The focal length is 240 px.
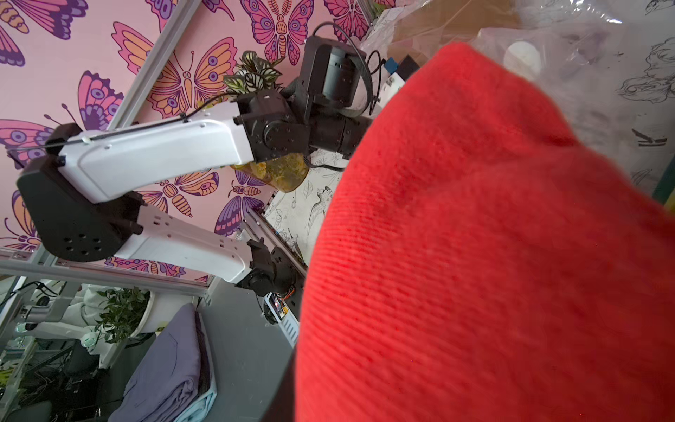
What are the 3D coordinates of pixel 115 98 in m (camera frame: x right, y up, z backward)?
(-0.467, 0.217, -0.510)

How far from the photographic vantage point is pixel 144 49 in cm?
50.9

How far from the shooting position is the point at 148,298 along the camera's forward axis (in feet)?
2.253

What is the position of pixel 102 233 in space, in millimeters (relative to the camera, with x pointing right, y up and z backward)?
(-259, -28, -267)

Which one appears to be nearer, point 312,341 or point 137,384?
point 312,341

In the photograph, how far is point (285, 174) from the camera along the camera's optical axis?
2.136 feet

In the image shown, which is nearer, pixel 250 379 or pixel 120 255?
pixel 120 255

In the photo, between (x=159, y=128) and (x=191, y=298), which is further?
(x=191, y=298)

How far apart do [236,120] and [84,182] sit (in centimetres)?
15.8

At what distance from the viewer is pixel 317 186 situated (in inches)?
25.31

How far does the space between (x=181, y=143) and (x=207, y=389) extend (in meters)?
0.609

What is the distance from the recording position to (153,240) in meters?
0.319

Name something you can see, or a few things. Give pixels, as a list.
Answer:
- red trousers (493, 255)

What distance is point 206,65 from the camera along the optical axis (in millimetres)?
584

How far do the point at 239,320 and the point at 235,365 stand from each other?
9.6cm

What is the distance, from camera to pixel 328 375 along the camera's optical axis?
0.186ft

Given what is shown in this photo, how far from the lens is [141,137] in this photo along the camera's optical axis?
240 millimetres

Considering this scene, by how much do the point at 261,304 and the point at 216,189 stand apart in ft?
1.136
